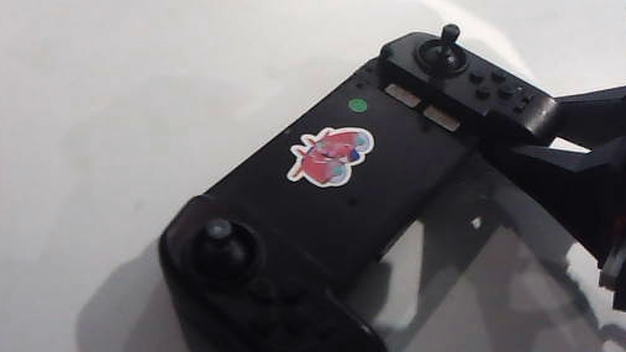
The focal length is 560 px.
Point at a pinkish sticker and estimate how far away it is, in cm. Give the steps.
Pixel: (332, 155)
Opposite edges: (295, 158), (366, 158)
Apparent size = 366 - 295 = 71 px
True size: about 3.7 cm
Depth = focal length * true size / apparent size = 560 * 3.7 / 71 = 29.2 cm
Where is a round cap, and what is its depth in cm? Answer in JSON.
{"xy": [222, 243], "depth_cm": 22.4}
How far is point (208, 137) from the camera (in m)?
0.307
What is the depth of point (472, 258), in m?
0.298
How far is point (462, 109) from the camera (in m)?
0.315
